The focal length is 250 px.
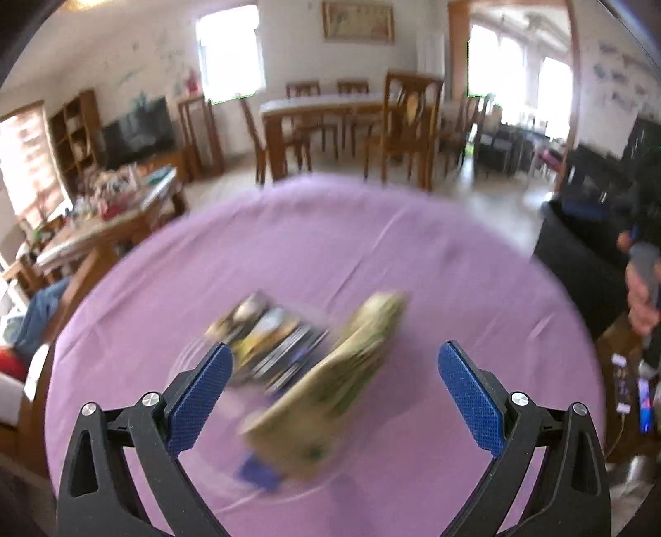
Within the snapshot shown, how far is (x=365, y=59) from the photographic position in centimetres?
246.5

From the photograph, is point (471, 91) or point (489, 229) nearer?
point (489, 229)

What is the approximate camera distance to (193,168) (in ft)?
8.59

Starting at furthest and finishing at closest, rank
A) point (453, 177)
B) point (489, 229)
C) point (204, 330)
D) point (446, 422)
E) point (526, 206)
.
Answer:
point (453, 177), point (526, 206), point (489, 229), point (204, 330), point (446, 422)

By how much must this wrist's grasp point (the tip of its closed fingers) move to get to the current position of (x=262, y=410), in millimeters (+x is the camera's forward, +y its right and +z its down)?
(9, -43, 49)

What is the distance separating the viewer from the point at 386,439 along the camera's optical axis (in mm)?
122

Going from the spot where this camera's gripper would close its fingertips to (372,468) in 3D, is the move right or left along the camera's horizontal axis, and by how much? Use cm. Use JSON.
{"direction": "right", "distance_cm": 2.2}

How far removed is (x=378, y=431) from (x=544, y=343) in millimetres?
149

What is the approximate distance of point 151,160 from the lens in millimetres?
2407

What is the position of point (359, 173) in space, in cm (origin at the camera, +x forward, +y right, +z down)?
(238.4, 26.6, -101.2)

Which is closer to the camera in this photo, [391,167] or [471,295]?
[471,295]

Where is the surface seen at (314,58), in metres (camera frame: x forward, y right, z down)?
(2.379, -0.235, -2.765)

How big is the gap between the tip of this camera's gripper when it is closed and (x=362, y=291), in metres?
0.09

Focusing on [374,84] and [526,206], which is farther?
[374,84]

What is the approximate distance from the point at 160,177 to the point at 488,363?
7.253 ft

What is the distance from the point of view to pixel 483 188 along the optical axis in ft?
7.17

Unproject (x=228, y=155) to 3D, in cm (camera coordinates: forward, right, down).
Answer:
(298.2, -140.8, -162.2)

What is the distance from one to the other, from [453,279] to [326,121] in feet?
9.91

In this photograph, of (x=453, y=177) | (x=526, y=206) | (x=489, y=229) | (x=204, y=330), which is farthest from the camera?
(x=453, y=177)

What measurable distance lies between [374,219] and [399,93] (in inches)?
63.07

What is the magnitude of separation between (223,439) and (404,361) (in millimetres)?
128

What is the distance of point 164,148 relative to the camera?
244.2 cm

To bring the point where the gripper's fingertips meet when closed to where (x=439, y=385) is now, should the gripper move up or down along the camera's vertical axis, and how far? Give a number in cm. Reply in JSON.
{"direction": "down", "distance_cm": 3.5}

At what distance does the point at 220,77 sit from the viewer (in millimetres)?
2323

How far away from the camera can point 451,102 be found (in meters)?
2.51

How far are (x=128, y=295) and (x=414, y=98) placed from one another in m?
1.83

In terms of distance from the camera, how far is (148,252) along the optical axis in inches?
11.11
